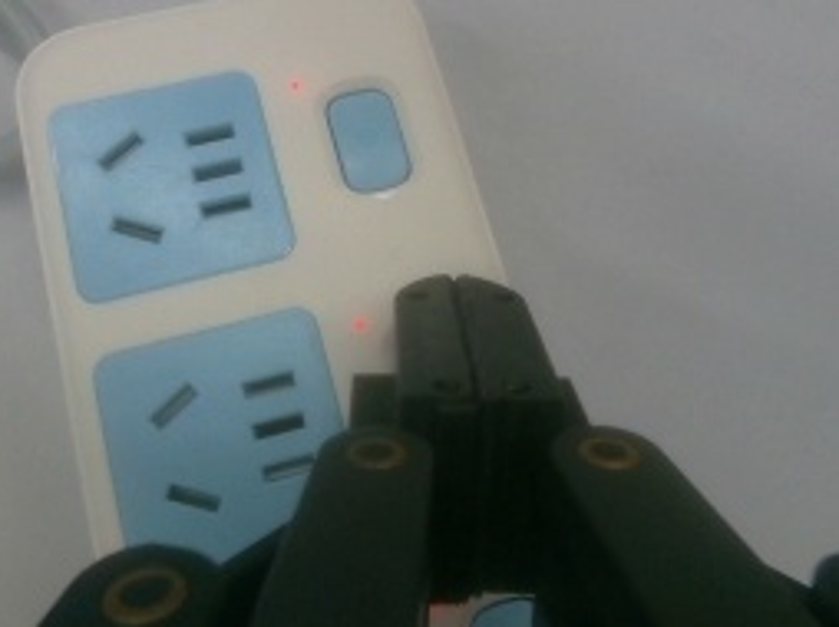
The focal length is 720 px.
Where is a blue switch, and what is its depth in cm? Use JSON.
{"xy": [371, 140], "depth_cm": 11.9}
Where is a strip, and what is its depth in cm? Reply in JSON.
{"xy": [236, 226], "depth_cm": 11.4}
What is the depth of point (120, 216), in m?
0.113
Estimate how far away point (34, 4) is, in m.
0.153
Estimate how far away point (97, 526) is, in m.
0.102
